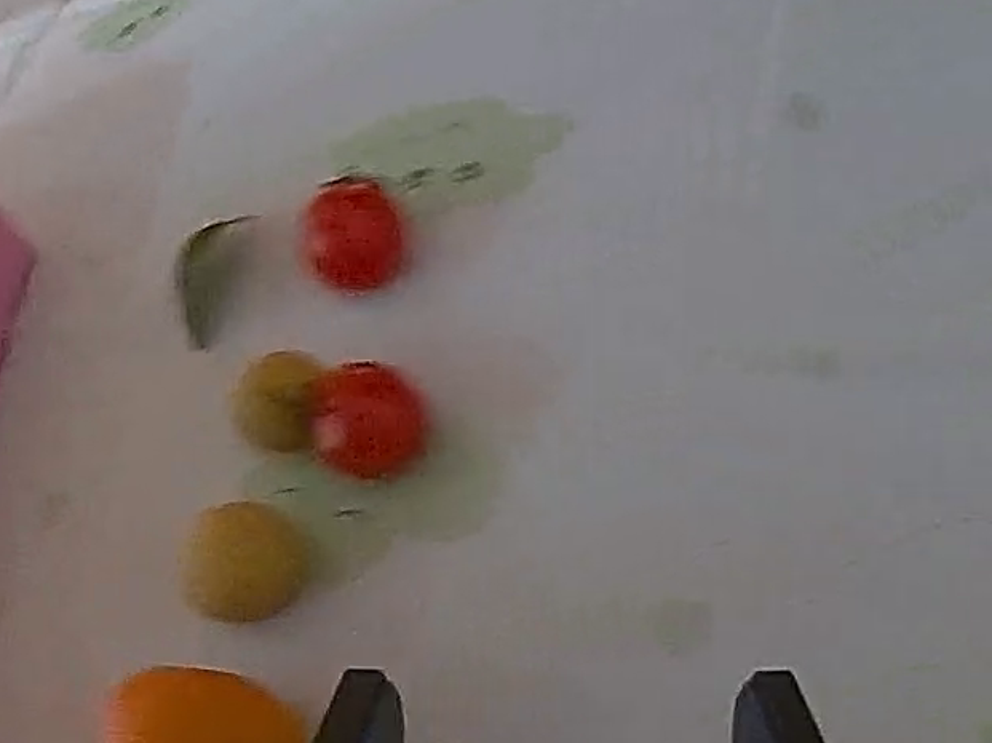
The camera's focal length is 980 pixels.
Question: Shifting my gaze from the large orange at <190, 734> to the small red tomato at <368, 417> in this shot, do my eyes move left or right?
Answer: right

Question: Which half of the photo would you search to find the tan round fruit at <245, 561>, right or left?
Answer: left

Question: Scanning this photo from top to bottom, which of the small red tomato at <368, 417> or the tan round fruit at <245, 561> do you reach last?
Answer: the tan round fruit

